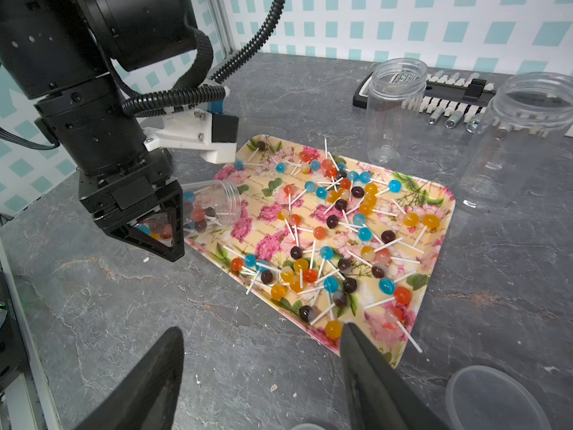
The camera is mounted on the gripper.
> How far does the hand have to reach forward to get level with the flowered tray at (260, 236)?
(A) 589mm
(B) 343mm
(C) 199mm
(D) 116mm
C
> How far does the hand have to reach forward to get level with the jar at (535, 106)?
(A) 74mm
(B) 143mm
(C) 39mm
B
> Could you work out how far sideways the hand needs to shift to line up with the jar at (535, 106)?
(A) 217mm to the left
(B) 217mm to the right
B
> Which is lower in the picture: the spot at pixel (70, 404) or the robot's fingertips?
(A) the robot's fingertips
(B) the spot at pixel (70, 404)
B
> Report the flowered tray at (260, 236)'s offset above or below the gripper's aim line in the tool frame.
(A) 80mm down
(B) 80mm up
A
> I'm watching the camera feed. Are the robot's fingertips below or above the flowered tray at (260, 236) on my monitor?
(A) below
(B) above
A
